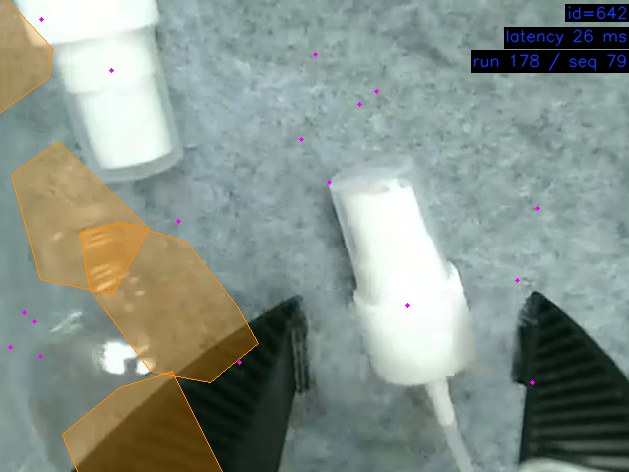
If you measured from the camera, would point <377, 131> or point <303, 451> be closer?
Point <377, 131>
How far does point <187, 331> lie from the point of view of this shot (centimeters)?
About 14.0 centimeters
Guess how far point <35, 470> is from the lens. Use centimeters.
About 15.4 centimeters
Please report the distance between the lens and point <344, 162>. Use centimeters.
About 12.6 centimeters
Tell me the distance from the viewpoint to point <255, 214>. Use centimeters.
About 13.0 centimeters
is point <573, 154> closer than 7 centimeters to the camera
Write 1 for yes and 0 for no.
0
